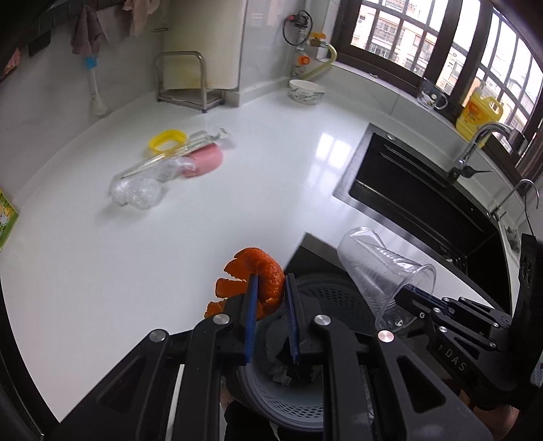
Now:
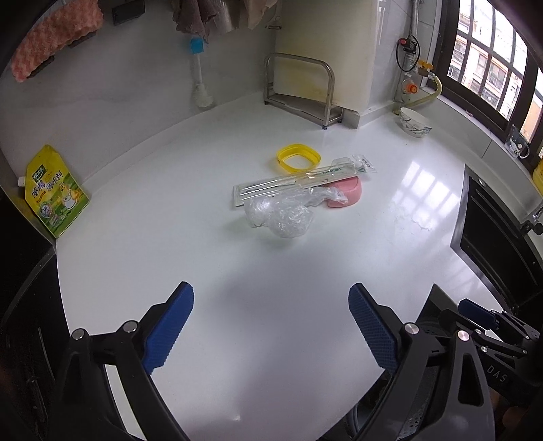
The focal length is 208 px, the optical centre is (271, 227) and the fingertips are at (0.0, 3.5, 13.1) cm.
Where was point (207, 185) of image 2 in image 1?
[95, 180]
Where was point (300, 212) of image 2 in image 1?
[147, 183]
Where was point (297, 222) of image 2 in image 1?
[145, 192]
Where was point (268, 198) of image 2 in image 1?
[129, 178]
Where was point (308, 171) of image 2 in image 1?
[172, 150]
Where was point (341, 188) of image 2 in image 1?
[194, 158]
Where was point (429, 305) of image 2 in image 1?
[304, 255]
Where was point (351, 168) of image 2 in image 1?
[206, 138]
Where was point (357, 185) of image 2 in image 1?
[214, 153]
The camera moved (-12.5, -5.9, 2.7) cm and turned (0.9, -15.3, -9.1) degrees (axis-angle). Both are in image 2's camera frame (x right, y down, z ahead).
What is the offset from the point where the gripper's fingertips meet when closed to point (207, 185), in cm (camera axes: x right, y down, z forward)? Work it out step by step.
In image 1: (95, 180)
Lens distortion: too large to triangulate
Estimated depth: about 33.6 cm
Right of the camera: about -10.9 cm
Down from the camera: about -7.2 cm
From the fingertips = (right, down, depth) - fingertips = (-10.9, -7.2, 33.6) - (0.0, 3.5, 13.1) = (-10.9, -10.7, 20.5) cm
If I closed now, would that point be between the fingertips? no
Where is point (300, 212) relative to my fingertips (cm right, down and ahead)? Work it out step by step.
In image 1: (147, 183)
Lens distortion: too large to triangulate
Estimated depth: about 25.8 cm
Right of the camera = (x - centre x) * depth / focal length = (300 - 271) * 25.8 / 208 = 3.6 cm
Down from the camera = (y - centre y) * depth / focal length = (212 - 227) * 25.8 / 208 = -1.9 cm
From the fingertips = (right, down, depth) - fingertips = (3.6, -1.9, 25.8) - (0.0, 3.5, 13.1) = (3.6, -5.4, 12.7) cm
If I closed now, would that point be between the fingertips? no
